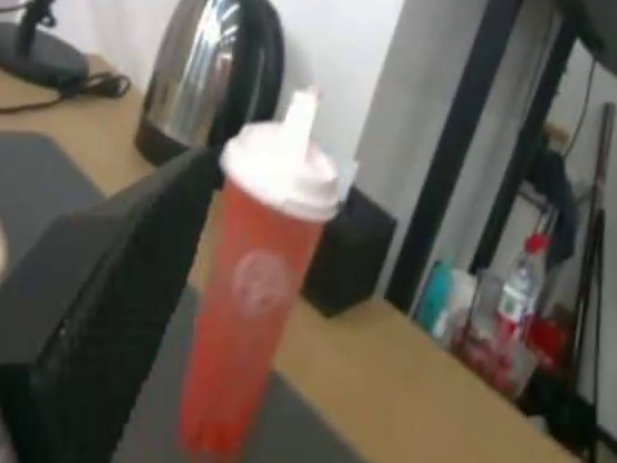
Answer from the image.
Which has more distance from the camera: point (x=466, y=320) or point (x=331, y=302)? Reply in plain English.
Point (x=466, y=320), by depth.
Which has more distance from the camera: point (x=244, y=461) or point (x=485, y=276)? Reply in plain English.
Point (x=485, y=276), by depth.
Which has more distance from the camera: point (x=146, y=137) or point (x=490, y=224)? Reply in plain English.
Point (x=490, y=224), by depth.
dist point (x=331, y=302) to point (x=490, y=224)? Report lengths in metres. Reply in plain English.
Estimated: 0.780 m.
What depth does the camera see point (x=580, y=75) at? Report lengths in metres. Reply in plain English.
Roughly 2.364 m from the viewpoint.
